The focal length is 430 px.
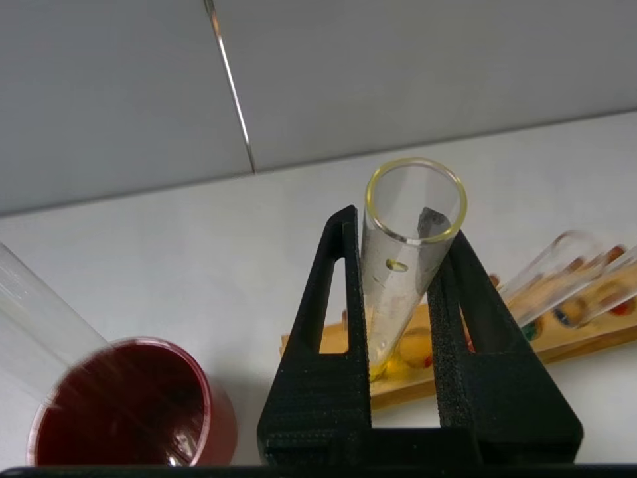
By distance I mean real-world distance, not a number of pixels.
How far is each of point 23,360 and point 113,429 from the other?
0.12 m

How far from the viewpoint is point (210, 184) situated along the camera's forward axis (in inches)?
15.49

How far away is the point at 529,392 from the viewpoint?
0.07 meters

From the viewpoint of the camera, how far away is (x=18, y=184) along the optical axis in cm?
36.2

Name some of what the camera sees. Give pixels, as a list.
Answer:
- tube (399, 265)

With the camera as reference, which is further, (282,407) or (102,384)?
(102,384)

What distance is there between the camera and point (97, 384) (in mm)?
234

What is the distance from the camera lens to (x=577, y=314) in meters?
0.23

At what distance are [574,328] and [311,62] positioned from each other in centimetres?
24.2

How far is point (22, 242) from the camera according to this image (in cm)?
37.8

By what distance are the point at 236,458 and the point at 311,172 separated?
23.6 cm

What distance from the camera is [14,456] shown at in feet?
0.96

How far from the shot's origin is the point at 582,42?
1.074ft

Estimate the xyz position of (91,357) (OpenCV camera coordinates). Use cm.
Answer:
(-11.4, 6.0, 22.5)

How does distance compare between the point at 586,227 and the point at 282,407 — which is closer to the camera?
the point at 282,407

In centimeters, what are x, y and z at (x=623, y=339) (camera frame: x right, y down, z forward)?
(22.6, 7.5, 29.7)

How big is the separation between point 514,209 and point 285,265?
205 mm

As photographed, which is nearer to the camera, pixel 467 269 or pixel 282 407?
pixel 282 407
